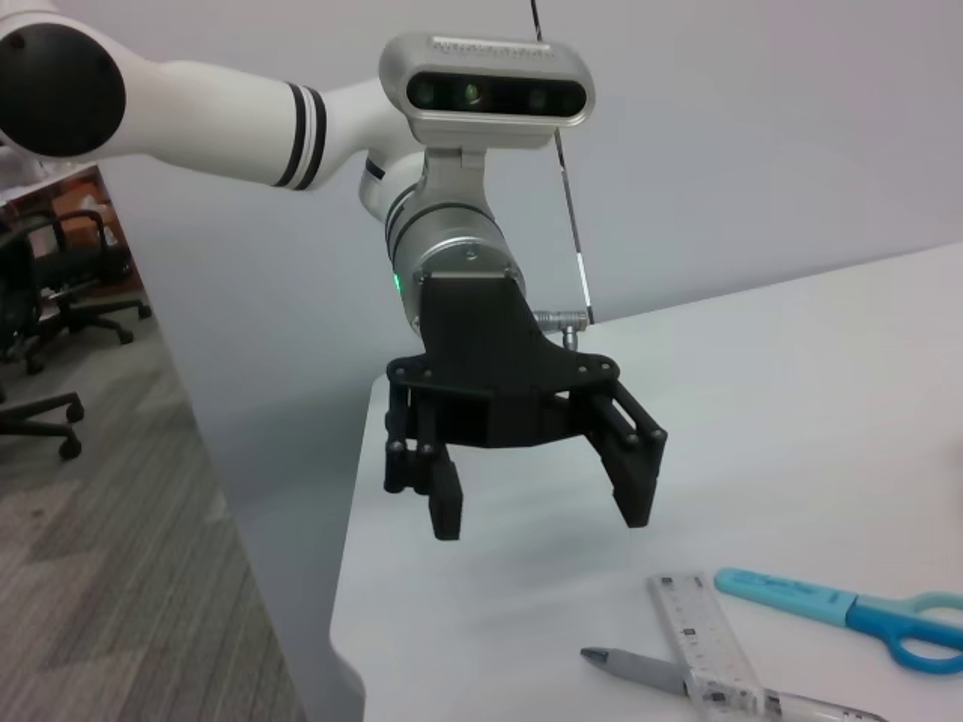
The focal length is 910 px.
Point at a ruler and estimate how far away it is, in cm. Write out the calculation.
Pixel: (724, 688)
Opposite edges: (680, 661), (733, 635)
Apparent span = √((733 - 680)² + (661 - 635)²) = 59 px
Real span ≈ 2.8 cm
Distance = focal length × real span / apparent span = 910 × 2.8 / 59 = 43.2 cm
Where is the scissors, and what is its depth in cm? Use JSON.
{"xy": [894, 620], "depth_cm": 40.3}
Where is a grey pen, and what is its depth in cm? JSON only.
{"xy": [643, 670], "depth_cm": 41.4}
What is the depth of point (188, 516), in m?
2.409
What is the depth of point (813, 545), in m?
0.477
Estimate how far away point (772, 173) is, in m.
0.824
